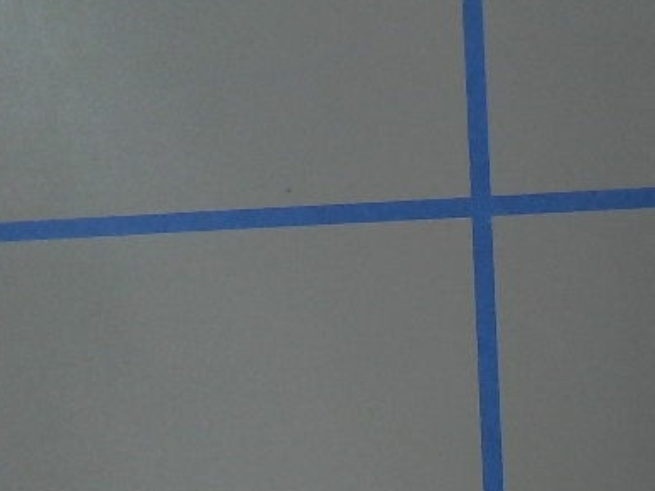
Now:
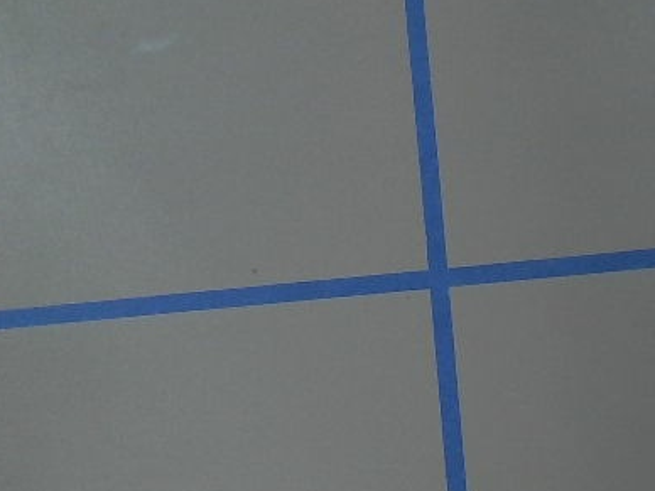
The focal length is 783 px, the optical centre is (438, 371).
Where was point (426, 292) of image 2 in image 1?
[467, 221]
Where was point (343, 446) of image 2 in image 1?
[374, 377]
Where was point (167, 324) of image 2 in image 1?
[195, 243]
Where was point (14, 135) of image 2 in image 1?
[40, 37]
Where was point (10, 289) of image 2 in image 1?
[32, 199]
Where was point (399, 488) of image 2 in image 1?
[430, 424]
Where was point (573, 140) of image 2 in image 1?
[630, 66]
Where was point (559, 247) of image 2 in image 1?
[610, 179]
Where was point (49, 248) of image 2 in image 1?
[74, 158]
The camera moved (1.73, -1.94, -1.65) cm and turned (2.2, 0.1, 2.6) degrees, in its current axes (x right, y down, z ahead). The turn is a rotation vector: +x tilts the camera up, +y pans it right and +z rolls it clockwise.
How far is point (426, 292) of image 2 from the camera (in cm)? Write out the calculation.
In image 1: (467, 221)
Lens distortion: small
With the camera's turn undone = (467, 221) rotated by (-2.2, -0.1, -2.6) degrees = (459, 251)
Disparity in y = 251 - 292 = -41 px
Pixels from centre = 251 - 371 = -120 px
Depth = (focal length * move down - pixels from centre * move ahead) / disparity = (783 * (-1.94) - (-120) * (-1.65)) / (-41) = (-1519.02 - 198) / (-41) = -1717.02 / (-41) = 41.9 cm
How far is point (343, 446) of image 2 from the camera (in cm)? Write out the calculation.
In image 1: (374, 377)
Lens distortion: small
With the camera's turn undone = (374, 377) rotated by (-2.2, -0.1, -2.6) degrees = (374, 410)
Disparity in y = 410 - 446 = -36 px
Pixels from centre = 410 - 371 = 39 px
Depth = (focal length * move down - pixels from centre * move ahead) / disparity = (783 * (-1.94) - 39 * (-1.65)) / (-36) = (-1519.02 - (-64.35)) / (-36) = -1454.67 / (-36) = 40.4 cm
